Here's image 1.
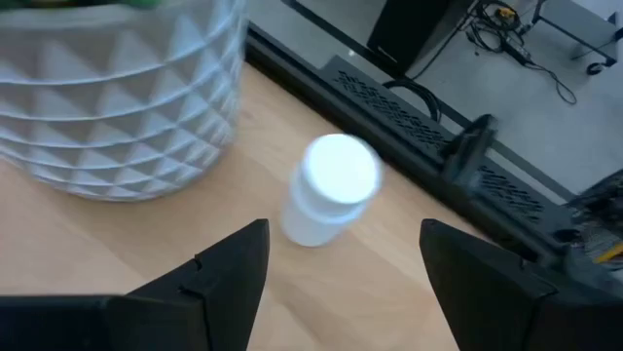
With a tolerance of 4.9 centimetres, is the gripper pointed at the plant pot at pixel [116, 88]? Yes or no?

no

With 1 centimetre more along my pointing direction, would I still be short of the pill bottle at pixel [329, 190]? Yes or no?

yes

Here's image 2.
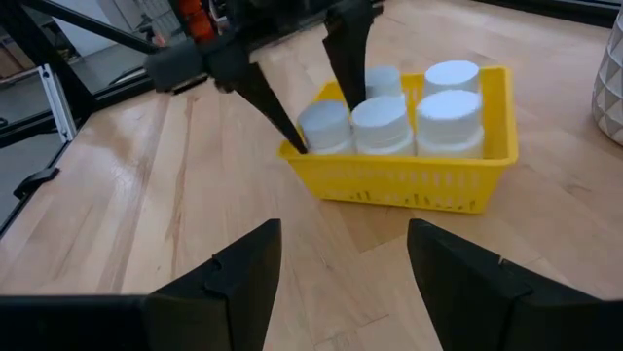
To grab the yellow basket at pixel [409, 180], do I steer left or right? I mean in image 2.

right

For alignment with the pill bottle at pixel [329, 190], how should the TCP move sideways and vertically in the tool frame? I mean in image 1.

left 0.3 centimetres, up 0.2 centimetres

